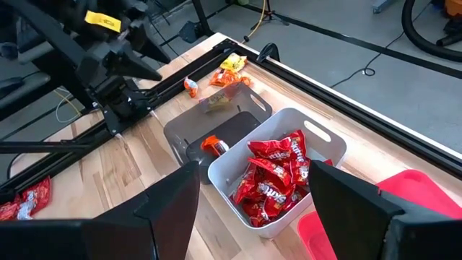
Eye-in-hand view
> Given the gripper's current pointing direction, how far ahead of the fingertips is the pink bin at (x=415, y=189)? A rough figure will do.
17 cm.
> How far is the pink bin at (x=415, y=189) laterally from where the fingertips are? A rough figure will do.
That's 23 cm to the right.
